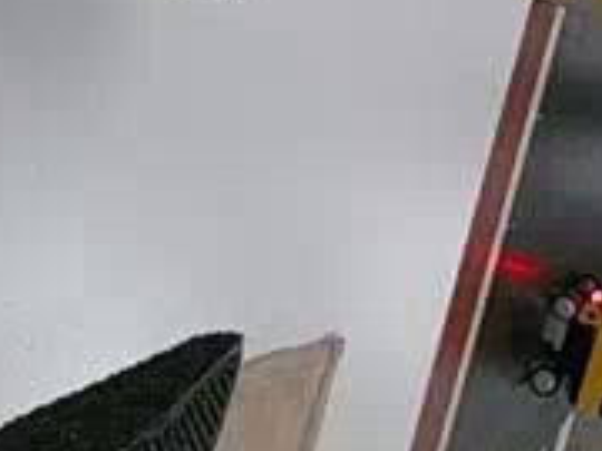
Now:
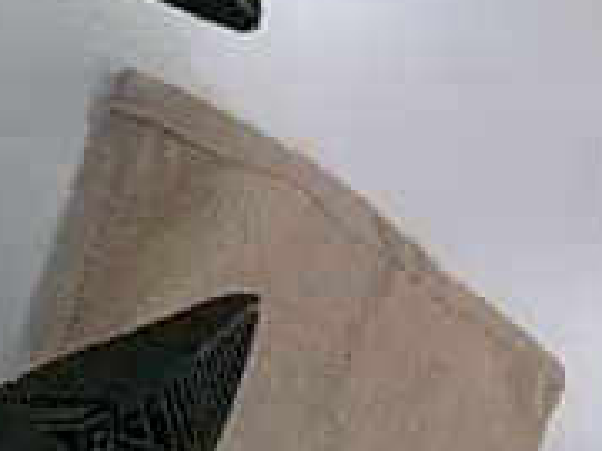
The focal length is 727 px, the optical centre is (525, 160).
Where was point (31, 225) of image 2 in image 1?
out of view
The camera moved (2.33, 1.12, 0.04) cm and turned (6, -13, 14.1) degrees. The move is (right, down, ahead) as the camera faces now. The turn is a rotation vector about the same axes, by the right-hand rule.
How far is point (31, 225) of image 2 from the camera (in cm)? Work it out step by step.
Same point in image 1: out of view, so can't triangulate
Depth ≈ 21.6 cm
